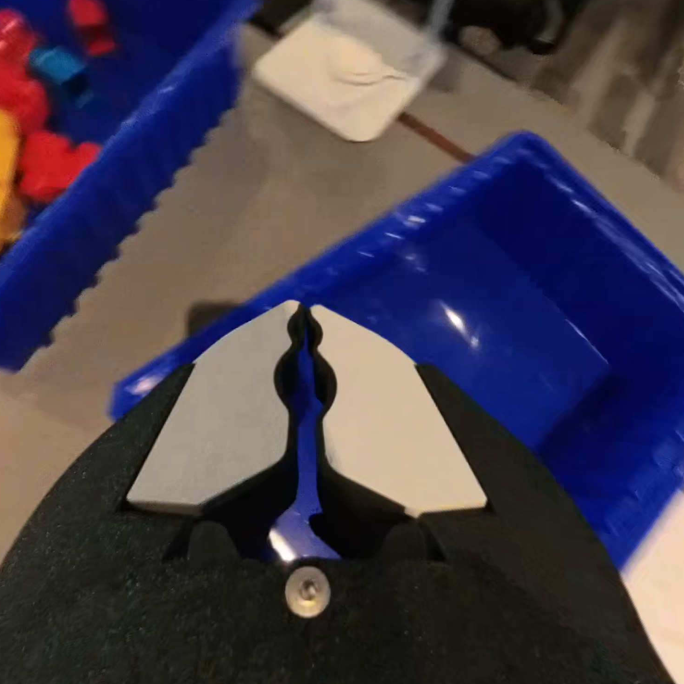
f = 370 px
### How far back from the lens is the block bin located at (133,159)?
28.3 cm

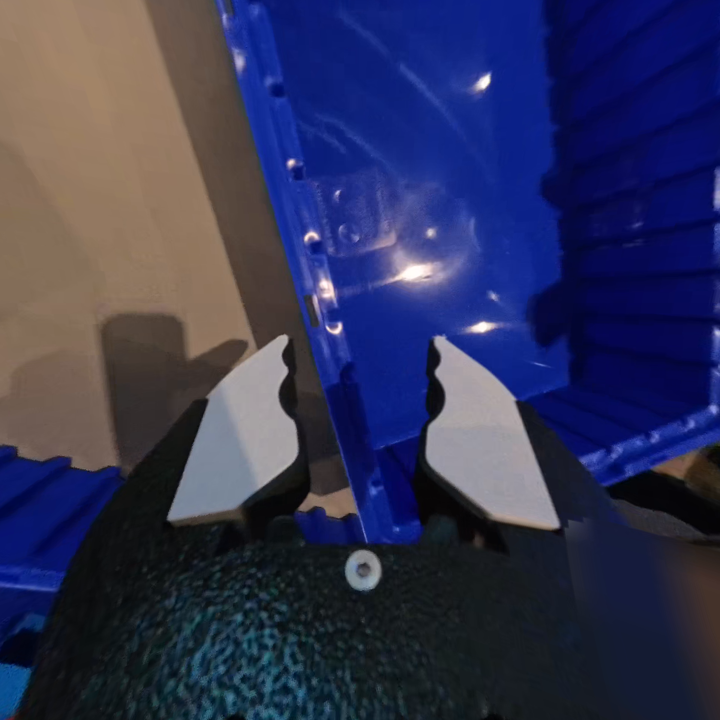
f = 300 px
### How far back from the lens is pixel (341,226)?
22.5 cm

